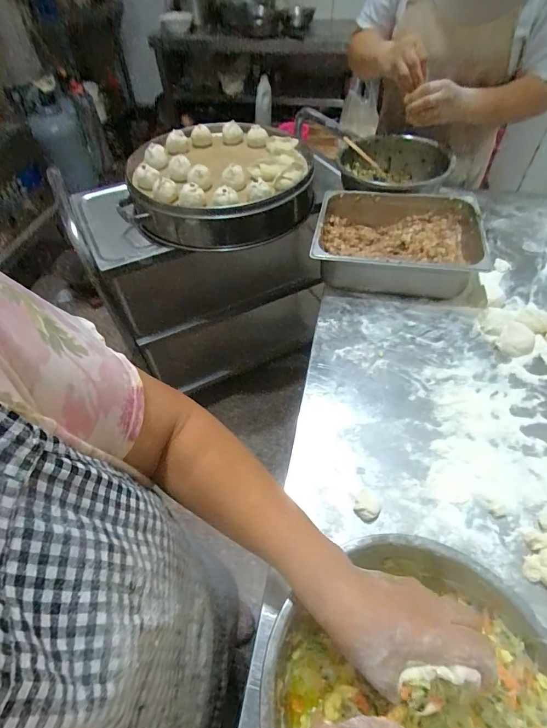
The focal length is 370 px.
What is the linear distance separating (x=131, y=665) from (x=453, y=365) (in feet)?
1.947

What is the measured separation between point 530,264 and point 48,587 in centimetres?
92.7

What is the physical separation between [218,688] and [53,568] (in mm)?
491

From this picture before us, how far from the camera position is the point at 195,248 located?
3.027ft

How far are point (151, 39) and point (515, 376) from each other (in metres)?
2.687

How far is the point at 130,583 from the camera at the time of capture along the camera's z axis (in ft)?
0.737

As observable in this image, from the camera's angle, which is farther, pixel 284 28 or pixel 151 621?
pixel 284 28

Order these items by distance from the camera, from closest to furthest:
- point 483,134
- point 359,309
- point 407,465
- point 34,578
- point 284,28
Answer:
point 34,578
point 407,465
point 359,309
point 483,134
point 284,28

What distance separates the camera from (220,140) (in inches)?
42.19

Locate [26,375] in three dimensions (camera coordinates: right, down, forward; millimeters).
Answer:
(-139, 7, 208)

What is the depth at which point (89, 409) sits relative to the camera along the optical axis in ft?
0.804

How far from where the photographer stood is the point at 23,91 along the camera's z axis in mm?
1833

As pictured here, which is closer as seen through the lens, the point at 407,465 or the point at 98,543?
the point at 98,543

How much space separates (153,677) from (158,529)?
9.1cm

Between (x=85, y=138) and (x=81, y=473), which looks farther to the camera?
(x=85, y=138)

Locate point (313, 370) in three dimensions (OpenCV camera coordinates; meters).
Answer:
(0.070, 0.011, 0.642)

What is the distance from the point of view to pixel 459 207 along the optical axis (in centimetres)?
76.3

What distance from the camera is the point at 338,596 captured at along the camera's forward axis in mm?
291

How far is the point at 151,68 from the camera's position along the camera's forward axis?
2244mm

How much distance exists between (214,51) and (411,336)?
1.955m

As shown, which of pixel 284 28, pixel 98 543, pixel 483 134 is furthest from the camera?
pixel 284 28

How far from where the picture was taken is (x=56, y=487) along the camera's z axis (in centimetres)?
20.3

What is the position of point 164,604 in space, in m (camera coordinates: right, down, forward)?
(-0.075, 0.165, 0.254)
